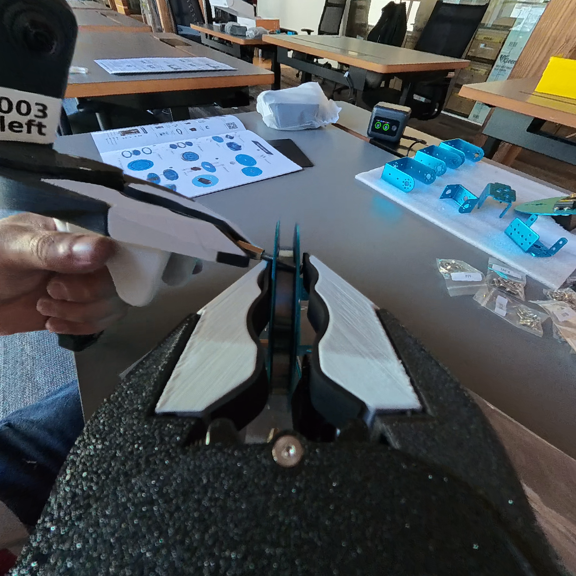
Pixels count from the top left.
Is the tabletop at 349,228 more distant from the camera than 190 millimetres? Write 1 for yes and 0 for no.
1
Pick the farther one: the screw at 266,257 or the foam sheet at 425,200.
the foam sheet
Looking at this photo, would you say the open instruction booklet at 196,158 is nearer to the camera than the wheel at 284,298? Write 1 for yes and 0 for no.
0
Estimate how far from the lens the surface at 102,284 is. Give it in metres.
0.172 metres
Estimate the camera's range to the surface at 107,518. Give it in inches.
1.7 inches
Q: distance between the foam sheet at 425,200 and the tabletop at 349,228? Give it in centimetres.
15.5 centimetres
